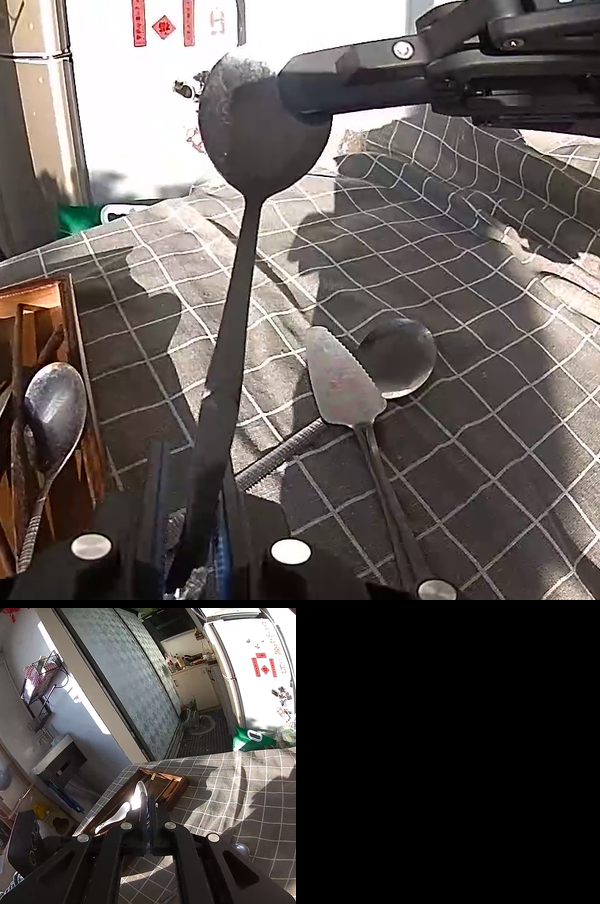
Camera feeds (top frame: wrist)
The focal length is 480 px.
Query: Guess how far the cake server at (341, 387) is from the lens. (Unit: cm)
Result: It's 26.5 cm away.
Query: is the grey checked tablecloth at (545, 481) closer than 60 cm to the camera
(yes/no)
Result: yes
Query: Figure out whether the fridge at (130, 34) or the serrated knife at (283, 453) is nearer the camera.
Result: That's the serrated knife.
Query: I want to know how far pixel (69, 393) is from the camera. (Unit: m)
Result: Around 0.199 m.
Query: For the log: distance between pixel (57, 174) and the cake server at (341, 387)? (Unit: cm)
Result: Estimated: 75.9 cm.
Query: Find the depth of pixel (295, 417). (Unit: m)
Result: Maybe 0.249 m.
